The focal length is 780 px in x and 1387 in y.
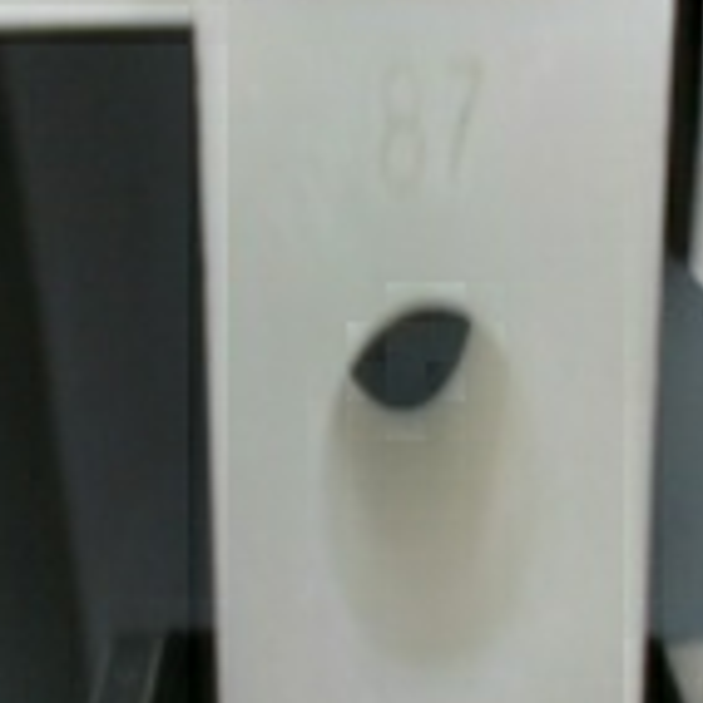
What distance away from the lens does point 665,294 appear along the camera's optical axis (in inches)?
6.94

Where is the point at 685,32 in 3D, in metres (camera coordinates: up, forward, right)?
(0.038, 0.165, 0.071)

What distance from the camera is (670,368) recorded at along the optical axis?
180mm

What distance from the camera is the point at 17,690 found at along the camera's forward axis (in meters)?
0.19

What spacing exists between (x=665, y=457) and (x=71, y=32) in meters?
0.14

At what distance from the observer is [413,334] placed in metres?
0.18

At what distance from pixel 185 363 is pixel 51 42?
48mm

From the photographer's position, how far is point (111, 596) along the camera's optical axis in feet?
0.61

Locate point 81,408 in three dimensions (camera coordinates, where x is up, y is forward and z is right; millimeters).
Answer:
(-7, 178, -61)

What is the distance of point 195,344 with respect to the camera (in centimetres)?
17.7

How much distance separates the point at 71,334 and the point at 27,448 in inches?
0.75

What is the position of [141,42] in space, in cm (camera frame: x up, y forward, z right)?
(3.7, 16.3, -4.4)

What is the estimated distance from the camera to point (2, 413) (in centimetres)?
17.8

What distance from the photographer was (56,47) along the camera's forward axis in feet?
0.54

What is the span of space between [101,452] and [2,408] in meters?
0.02

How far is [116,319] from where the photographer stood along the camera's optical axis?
0.17 meters
